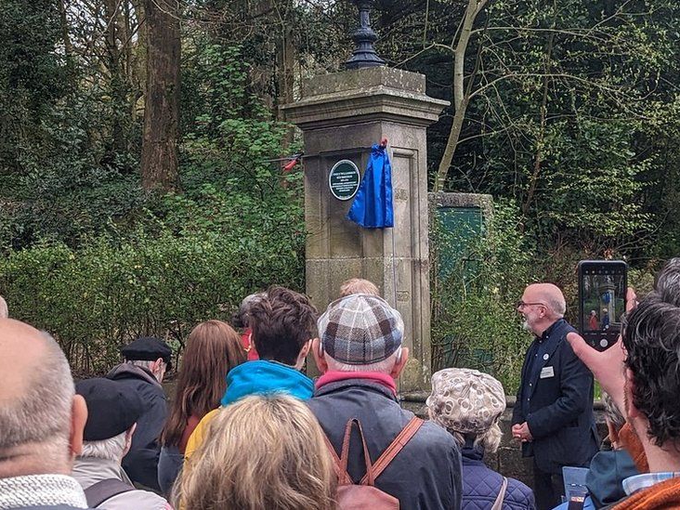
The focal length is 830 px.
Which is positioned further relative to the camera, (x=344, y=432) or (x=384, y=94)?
(x=384, y=94)

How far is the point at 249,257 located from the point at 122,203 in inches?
286

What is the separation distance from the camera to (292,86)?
47.9 ft

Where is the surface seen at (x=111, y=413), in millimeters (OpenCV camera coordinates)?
(-759, 529, 2740)

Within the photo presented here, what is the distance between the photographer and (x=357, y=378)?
2893 mm

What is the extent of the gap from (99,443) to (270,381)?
2.79 feet

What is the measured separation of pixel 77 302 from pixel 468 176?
8135 mm

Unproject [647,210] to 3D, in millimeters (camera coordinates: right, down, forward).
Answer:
(5962, -864, 16229)

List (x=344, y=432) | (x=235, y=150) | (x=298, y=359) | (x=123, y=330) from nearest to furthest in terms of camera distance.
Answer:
(x=344, y=432), (x=298, y=359), (x=123, y=330), (x=235, y=150)

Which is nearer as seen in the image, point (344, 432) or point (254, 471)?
point (254, 471)

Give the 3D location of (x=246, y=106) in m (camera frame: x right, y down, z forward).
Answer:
(-1.77, -2.81, 15.63)

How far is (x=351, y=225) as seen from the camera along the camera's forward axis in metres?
7.47

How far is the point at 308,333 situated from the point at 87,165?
13966 mm

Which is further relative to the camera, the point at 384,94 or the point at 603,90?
the point at 603,90

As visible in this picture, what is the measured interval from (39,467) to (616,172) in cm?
1301

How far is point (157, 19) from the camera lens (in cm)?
1450

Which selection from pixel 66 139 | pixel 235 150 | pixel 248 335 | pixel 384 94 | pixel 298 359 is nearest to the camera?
pixel 298 359

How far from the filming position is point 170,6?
14.1 m

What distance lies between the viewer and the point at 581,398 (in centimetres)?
523

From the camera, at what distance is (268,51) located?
1517 cm

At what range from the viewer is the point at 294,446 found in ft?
6.94

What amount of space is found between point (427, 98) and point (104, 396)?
545 centimetres

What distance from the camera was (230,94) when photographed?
14337 millimetres
